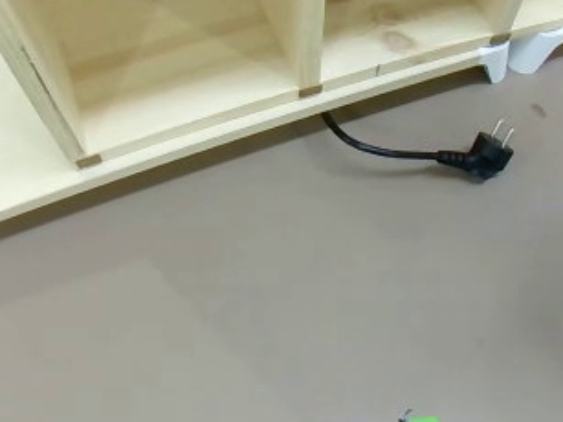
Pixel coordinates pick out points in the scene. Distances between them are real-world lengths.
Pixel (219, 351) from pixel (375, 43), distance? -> About 0.29 m, straight-line.
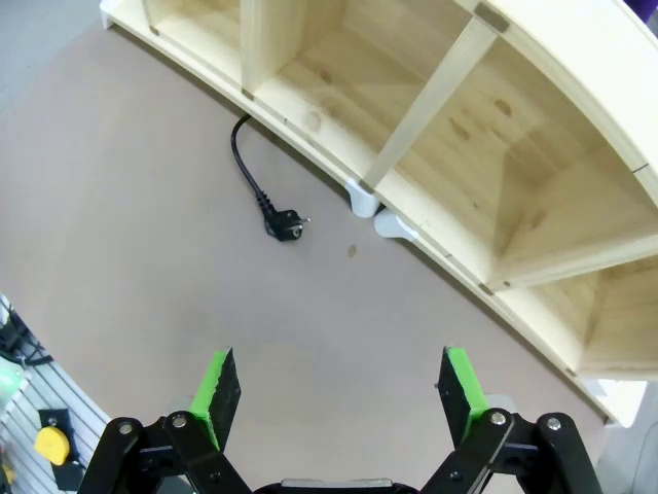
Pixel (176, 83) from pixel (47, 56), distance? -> About 0.29 m, straight-line.
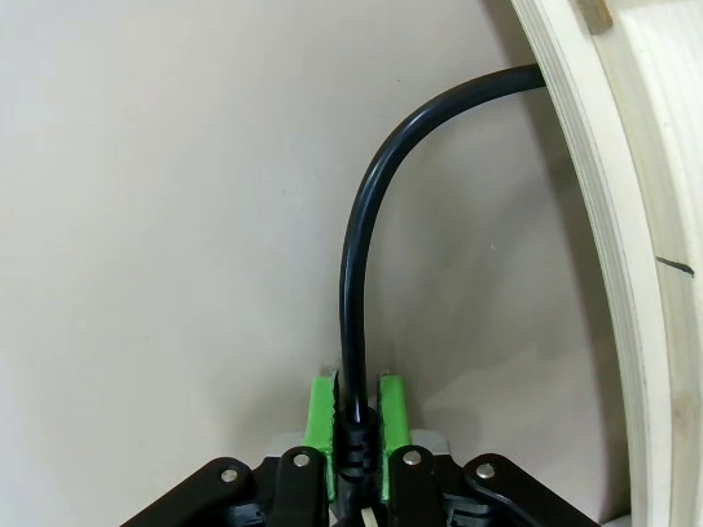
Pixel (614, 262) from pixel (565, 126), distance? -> About 0.04 m, straight-line.
